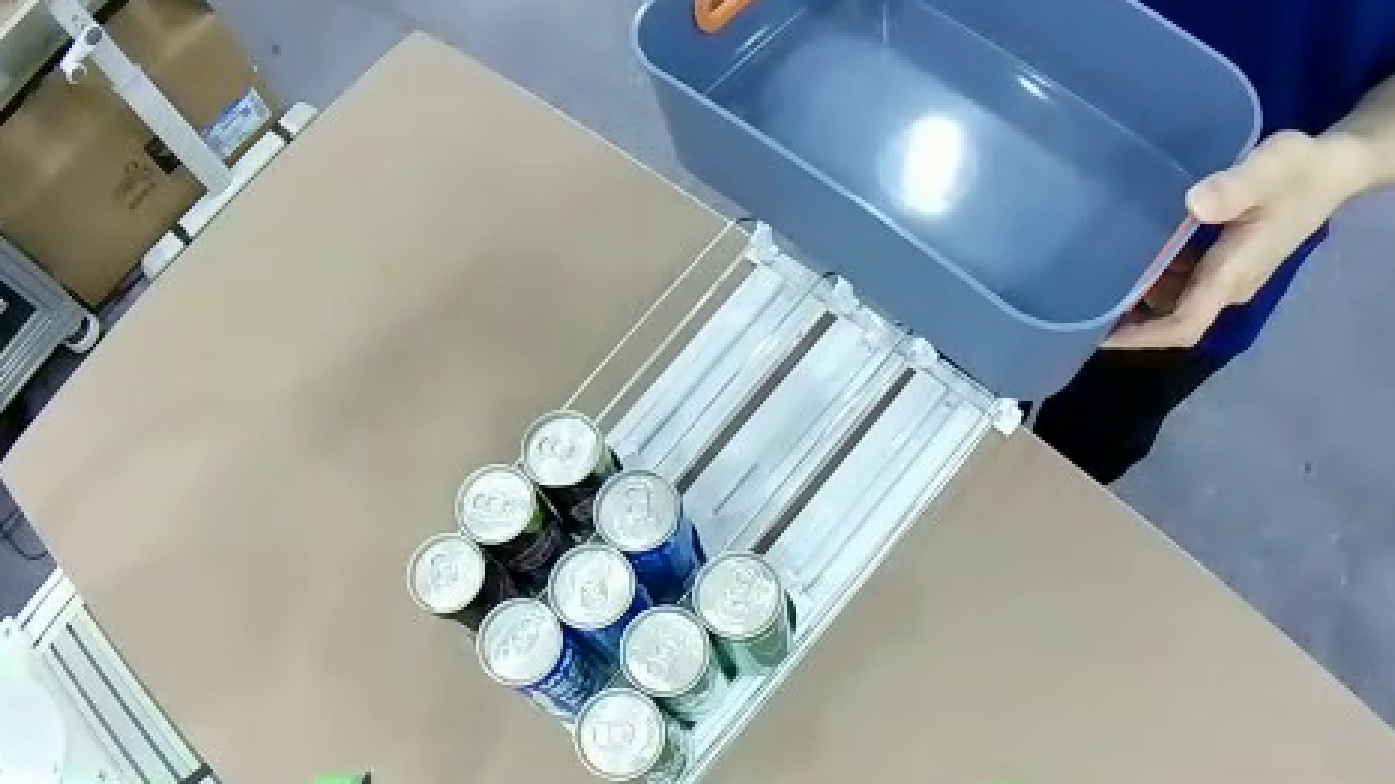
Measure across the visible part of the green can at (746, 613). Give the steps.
True size ~ 4.9 cm
Edge pixels: (710, 635), (784, 590)
Size in pixels = sqrt((784 - 710)**2 + (635 - 590)**2) = 87 px
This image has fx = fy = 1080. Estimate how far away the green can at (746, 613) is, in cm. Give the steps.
Depth = focal length * true size / size in pixels = 1080 * 4.9 / 87 = 60.8 cm
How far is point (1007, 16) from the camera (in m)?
0.528
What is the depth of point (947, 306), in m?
0.473
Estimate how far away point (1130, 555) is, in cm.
70.5
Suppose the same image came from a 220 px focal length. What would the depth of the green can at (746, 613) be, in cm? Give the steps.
Depth = focal length * true size / size in pixels = 220 * 4.9 / 87 = 12.4 cm
